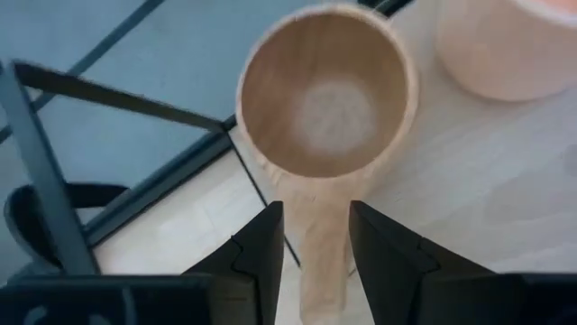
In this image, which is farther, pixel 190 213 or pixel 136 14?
pixel 136 14

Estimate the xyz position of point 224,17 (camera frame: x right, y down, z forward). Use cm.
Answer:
(-25.0, -56.1, 110.3)

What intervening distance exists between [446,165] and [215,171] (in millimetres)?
184

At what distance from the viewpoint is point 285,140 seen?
170mm

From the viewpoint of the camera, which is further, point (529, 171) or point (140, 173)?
point (140, 173)

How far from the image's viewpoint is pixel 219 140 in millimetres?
242

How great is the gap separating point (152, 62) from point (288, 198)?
128.5 centimetres

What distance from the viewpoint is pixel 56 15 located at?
1.39m

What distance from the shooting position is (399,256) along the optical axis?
0.220 ft

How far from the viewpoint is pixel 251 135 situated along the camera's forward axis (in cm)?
14.3

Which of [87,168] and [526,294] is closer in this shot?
[526,294]

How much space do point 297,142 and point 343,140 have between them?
2.7 cm

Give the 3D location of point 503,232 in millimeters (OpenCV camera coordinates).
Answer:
(119, 37, 162)

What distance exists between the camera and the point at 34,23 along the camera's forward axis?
4.678ft

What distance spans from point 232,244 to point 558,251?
0.18 metres

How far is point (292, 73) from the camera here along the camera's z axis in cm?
16.8

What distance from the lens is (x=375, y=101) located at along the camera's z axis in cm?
16.3

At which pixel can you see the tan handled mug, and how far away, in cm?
[329, 99], 18.0 cm
